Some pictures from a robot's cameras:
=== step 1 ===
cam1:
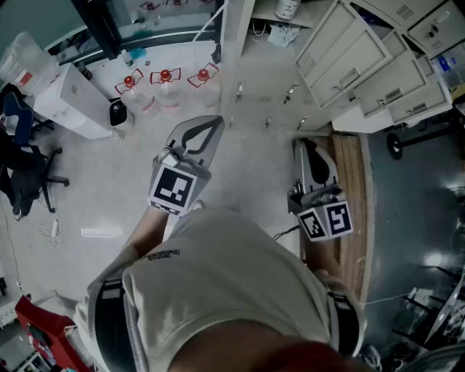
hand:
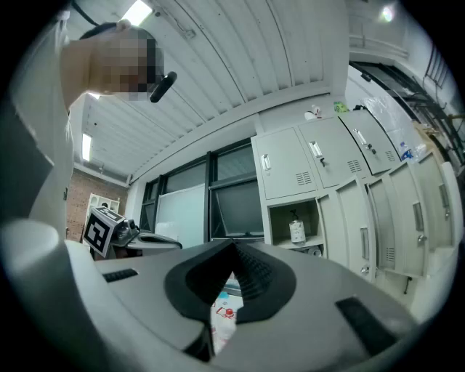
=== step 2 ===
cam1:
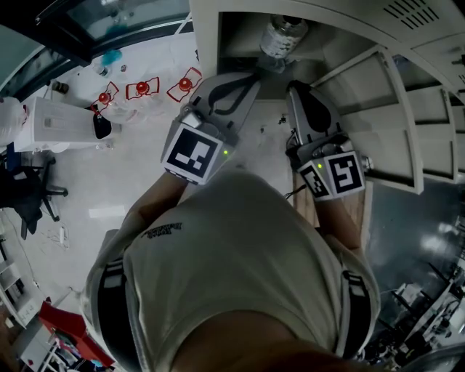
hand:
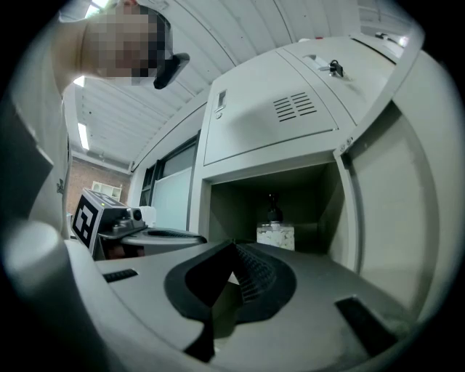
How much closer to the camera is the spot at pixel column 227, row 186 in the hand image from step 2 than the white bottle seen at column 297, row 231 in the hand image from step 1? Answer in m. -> 0.10 meters
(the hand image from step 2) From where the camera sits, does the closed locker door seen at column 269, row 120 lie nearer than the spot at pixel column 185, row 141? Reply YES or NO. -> YES
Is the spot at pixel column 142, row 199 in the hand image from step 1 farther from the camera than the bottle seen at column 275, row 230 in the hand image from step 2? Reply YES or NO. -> YES
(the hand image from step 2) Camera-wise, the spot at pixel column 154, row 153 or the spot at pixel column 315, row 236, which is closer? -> the spot at pixel column 315, row 236
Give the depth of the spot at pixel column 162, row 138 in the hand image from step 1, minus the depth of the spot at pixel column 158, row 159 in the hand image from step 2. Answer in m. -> -0.60 meters
